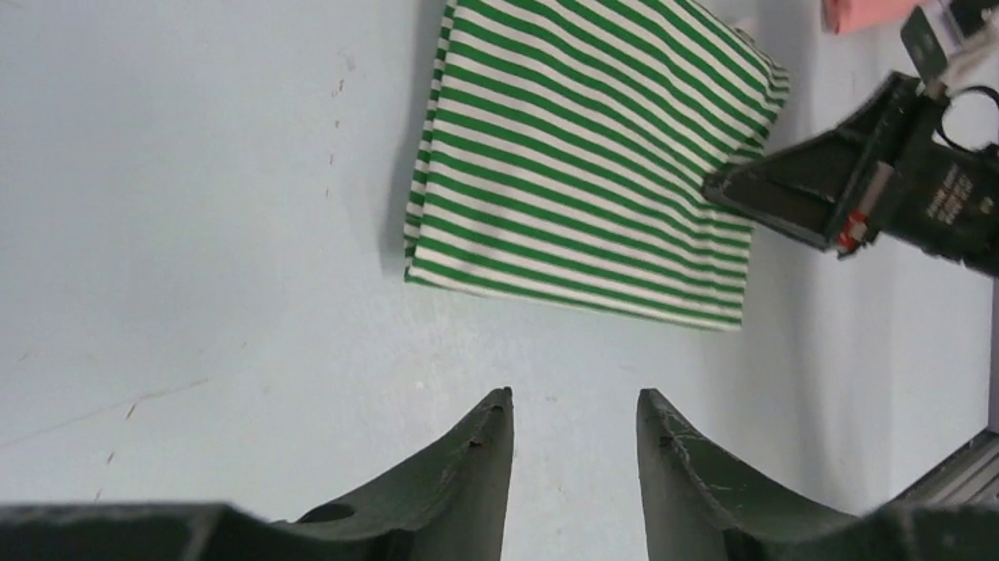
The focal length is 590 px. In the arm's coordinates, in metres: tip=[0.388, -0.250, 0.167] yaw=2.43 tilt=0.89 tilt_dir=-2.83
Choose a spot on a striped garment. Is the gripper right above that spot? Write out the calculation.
Striped garment: pixel (605, 98)
Going straight down, the gripper lands at: (396, 327)
Gap right in the picture ≈ 0.111 m
Gap up in the picture ≈ 0.116 m
Picture right, in the arm's axes = (cos(yaw), sin(yaw)) = (cos(2.43), sin(2.43)) = (-0.757, 0.653)
Picture up, in the arm's axes = (-sin(yaw), cos(yaw)) = (-0.653, -0.757)
Move = gap right × picture right + gap up × picture up = 0.111 × (-0.757, 0.653) + 0.116 × (-0.653, -0.757) = (-0.160, -0.015) m
Target = tip + move = (0.388, -0.250) + (-0.160, -0.015) = (0.228, -0.265) m
Length of the move = √((-0.160)² + (-0.015)²) = 0.161 m
Lined up (within 0.02 m)? 0.161 ≥ 0.02, so no
